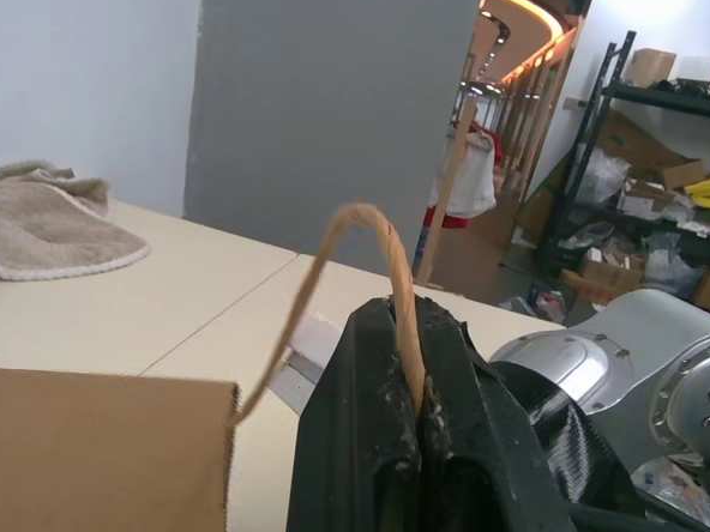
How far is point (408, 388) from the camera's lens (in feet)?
0.209

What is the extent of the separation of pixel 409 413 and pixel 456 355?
1.3 cm

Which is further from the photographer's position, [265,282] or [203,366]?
[265,282]

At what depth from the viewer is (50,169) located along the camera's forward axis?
632 millimetres

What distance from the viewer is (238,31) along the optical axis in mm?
856

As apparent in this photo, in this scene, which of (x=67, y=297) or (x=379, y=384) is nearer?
(x=379, y=384)

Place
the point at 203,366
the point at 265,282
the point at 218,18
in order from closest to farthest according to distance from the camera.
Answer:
the point at 203,366
the point at 265,282
the point at 218,18

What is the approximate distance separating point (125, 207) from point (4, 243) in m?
0.225

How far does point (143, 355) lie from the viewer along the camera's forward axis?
1.243ft

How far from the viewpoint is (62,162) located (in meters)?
0.663

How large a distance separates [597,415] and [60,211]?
1.885 feet

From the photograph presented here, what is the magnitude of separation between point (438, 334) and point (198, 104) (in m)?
0.940

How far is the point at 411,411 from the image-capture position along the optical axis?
6.1 centimetres

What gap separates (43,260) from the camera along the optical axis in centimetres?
46.4

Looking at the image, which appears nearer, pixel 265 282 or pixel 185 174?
pixel 265 282

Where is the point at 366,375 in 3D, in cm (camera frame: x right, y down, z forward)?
(0.2, 1.5, 6.4)

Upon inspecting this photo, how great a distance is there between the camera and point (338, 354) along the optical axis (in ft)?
0.235

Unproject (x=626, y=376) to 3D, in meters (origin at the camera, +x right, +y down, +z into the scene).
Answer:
(0.103, 0.042, 0.177)

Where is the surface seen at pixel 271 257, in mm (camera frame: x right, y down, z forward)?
(-108, -12, 618)

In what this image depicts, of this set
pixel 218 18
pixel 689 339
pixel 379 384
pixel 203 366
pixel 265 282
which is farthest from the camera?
pixel 218 18

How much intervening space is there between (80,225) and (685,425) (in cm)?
58.4

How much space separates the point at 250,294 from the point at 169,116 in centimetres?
49.7

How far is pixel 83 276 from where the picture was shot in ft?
1.564
